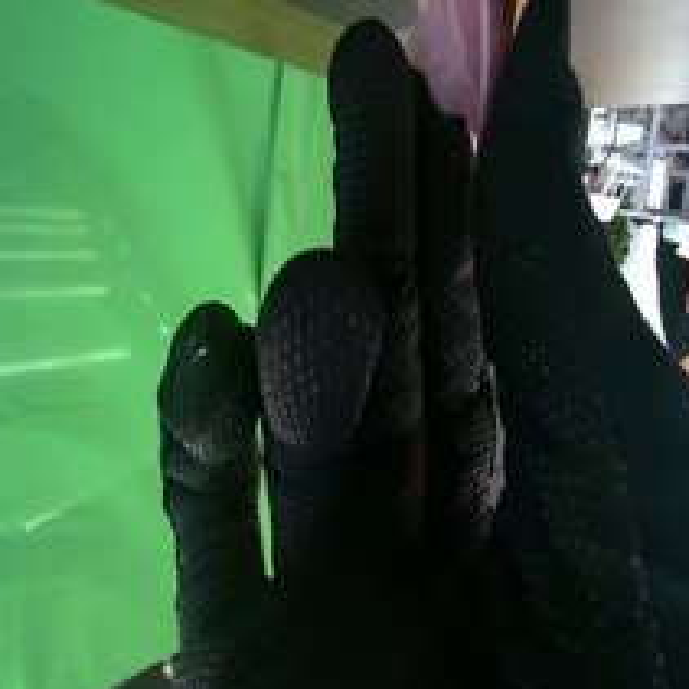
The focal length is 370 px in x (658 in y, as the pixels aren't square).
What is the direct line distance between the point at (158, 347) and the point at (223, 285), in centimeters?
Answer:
20
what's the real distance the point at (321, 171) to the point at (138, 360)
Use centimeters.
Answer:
64
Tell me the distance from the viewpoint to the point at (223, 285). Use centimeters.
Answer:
109
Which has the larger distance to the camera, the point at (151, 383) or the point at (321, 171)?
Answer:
point at (321, 171)
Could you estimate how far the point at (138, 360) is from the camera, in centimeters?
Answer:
99
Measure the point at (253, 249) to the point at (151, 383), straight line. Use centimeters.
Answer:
36
